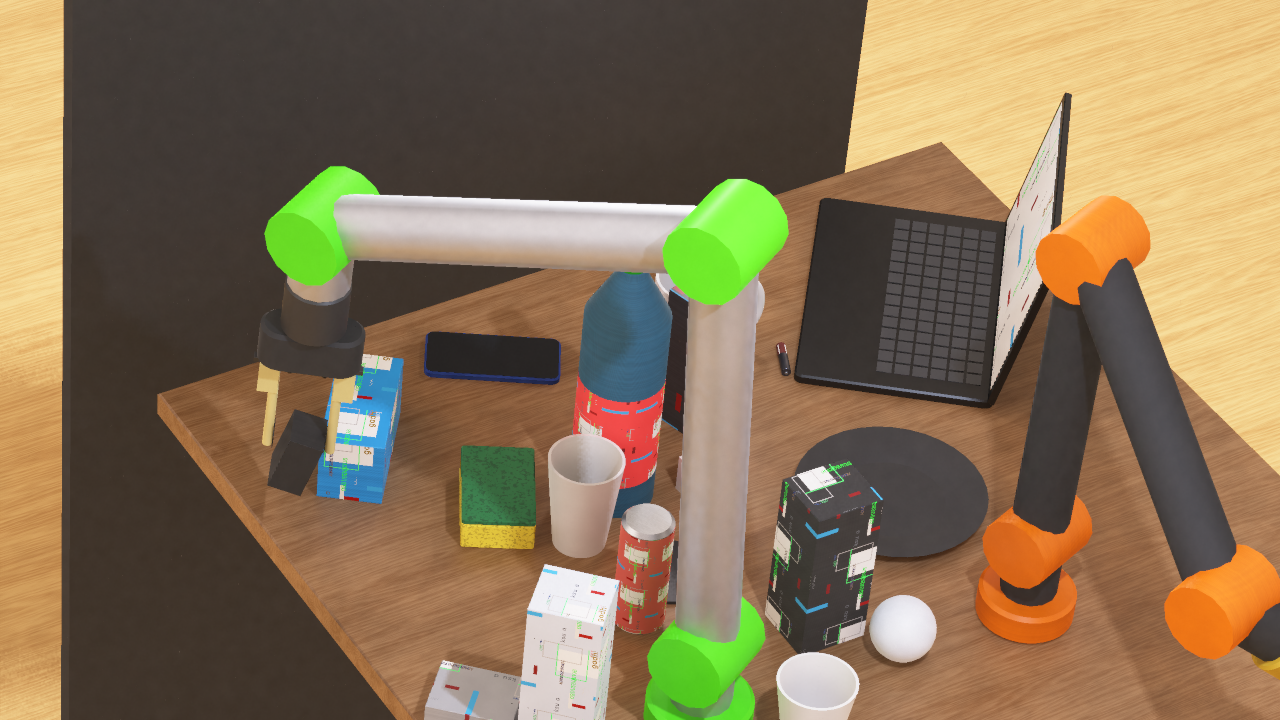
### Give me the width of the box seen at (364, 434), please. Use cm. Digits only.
6

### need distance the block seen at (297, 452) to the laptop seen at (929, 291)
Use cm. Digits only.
81

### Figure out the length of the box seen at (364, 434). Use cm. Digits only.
16

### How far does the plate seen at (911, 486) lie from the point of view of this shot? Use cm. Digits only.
498

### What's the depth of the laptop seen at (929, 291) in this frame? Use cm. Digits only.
521

